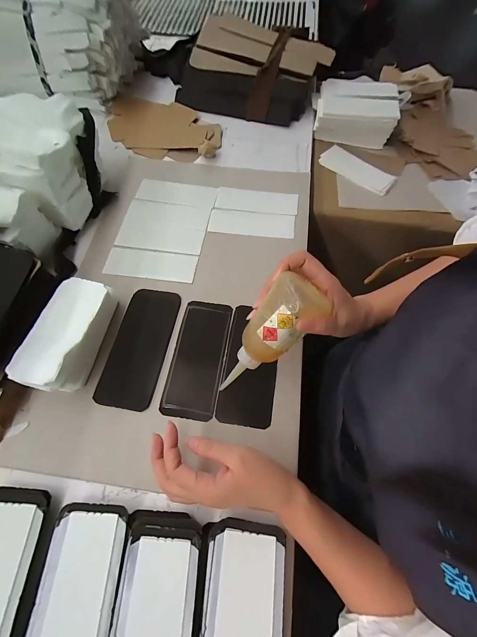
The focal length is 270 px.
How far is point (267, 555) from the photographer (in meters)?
0.269

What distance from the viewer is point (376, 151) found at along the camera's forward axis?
0.575m

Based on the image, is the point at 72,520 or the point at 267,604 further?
the point at 72,520

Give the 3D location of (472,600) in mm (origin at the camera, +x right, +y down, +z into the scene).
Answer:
(136, 164, 159)

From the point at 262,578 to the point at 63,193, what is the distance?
0.538m

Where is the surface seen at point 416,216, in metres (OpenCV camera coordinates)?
(0.327, -0.186, 0.502)

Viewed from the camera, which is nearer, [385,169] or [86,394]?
[86,394]

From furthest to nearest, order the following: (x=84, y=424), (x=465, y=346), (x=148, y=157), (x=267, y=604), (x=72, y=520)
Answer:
1. (x=148, y=157)
2. (x=84, y=424)
3. (x=72, y=520)
4. (x=267, y=604)
5. (x=465, y=346)

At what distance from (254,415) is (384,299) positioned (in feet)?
0.732

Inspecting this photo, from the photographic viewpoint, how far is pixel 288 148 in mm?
541

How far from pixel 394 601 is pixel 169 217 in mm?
553

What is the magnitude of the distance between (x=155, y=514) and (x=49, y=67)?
0.777 metres

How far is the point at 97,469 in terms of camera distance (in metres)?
0.326

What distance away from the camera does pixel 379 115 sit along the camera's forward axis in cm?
52.3

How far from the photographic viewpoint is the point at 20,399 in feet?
1.146

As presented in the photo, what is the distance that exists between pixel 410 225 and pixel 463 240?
0.204 metres

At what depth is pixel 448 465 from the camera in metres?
0.183

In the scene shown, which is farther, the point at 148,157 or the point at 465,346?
the point at 148,157

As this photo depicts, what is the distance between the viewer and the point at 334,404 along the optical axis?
392mm

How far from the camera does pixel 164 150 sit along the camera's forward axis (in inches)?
21.28

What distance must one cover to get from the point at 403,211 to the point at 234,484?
20.78 inches

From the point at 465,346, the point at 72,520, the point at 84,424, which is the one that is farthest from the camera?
the point at 84,424

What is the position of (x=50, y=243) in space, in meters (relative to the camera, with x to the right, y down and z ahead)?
(-0.296, -0.118, 0.432)
